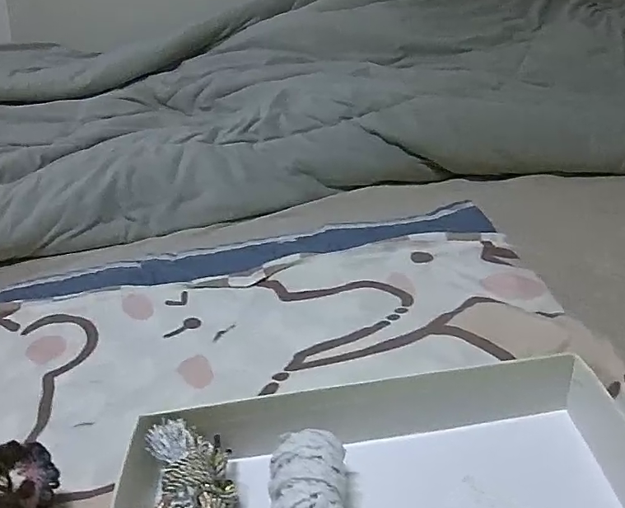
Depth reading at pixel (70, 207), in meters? Roughly 0.797 meters from the viewpoint.
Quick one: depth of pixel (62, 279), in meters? I'd say 0.708 meters.
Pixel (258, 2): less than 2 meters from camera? yes
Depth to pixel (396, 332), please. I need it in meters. It's 0.530 meters away.
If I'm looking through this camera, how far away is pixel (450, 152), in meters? Roughly 0.862 meters from the viewpoint.
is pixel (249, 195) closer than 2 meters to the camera yes
